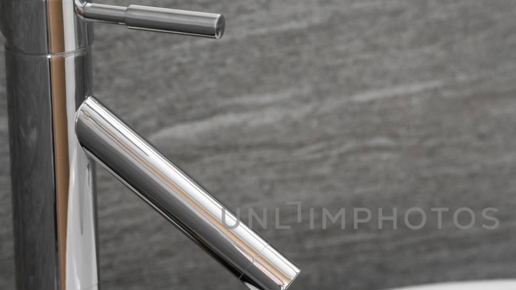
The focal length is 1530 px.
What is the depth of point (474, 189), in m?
0.89
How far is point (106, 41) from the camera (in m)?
0.79
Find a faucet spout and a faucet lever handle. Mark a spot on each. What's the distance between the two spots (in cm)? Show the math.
Faucet spout: pixel (182, 202), depth ~ 64.2 cm
Faucet lever handle: pixel (155, 19), depth ~ 62.4 cm
Gap in the image plane ~ 7.5 cm
Depth gap = 64.2 - 62.4 = 1.8 cm
Straight-line distance = sqrt(gap in the image plane**2 + depth gap**2) = sqrt(7.5**2 + 1.8**2) = 7.7 cm
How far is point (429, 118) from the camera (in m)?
0.87
